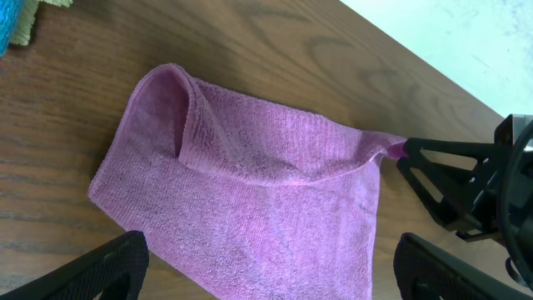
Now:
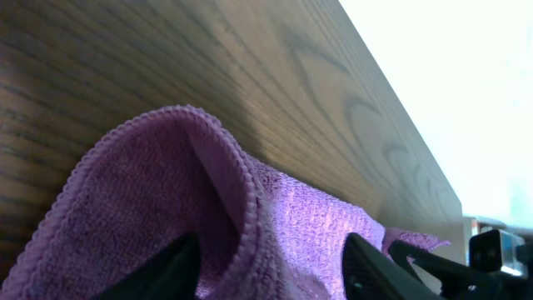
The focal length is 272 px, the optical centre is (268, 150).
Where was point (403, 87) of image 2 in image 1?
[380, 17]
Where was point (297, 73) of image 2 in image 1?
[253, 32]
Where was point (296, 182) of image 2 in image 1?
[255, 99]
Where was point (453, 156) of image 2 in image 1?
[467, 70]
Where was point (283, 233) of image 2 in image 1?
[252, 130]
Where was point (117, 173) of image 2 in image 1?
[146, 100]
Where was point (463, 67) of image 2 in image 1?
out of view
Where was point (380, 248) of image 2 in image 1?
[352, 146]
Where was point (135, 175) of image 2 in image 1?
[154, 101]
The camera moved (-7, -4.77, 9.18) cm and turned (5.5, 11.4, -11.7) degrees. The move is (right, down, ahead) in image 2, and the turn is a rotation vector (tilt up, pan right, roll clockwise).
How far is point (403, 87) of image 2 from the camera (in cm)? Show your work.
Match in image 1: (380, 17)
Lens distortion: small
Corrected for the turn = (380, 17) rotated by (-5.5, -11.4, 11.7) degrees = (337, 73)
Parallax in x = 337 - 403 = -66 px
Pixels from centre = 337 - 268 = 69 px
Depth = (focal length * move right - pixels from centre * move ahead) / parallax = (272 * (-7) - 69 * 9.18) / (-66) = (-1904 - 633.42) / (-66) = -2537.42 / (-66) = 38.4 cm
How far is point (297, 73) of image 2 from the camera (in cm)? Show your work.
Match in image 1: (253, 32)
Lens distortion: small
Corrected for the turn = (253, 32) rotated by (-5.5, -11.4, 11.7) degrees = (221, 54)
Parallax in x = 221 - 297 = -76 px
Pixels from centre = 221 - 268 = -47 px
Depth = (focal length * move right - pixels from centre * move ahead) / parallax = (272 * (-7) - (-47) * 9.18) / (-76) = (-1904 - (-431.46)) / (-76) = -1472.54 / (-76) = 19.4 cm
